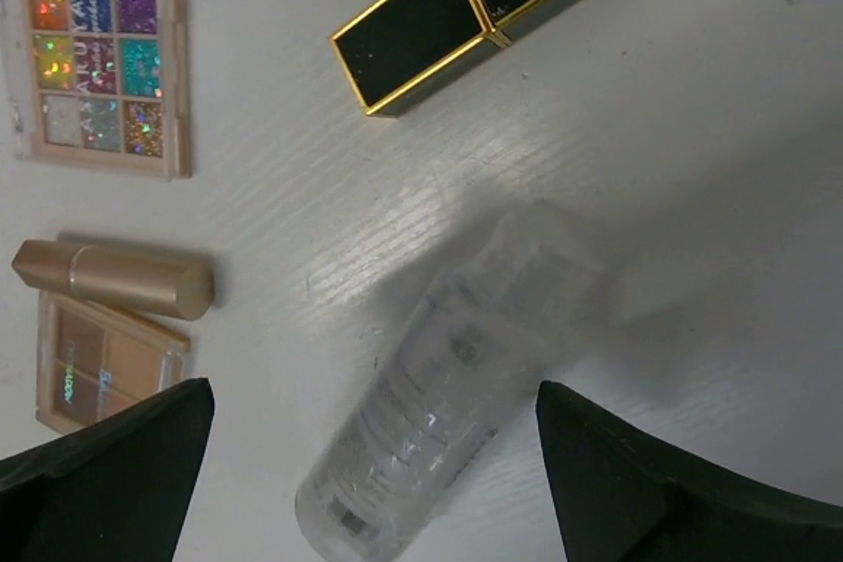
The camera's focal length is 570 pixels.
Horizontally, the colourful square palette at [104, 101] is offset from the gripper to the left.
The approach depth from the fingertips to the colourful square palette at [104, 101] is about 0.110 m.
Distance from the fingertips to the bottle at [502, 314]: 0.048 m.
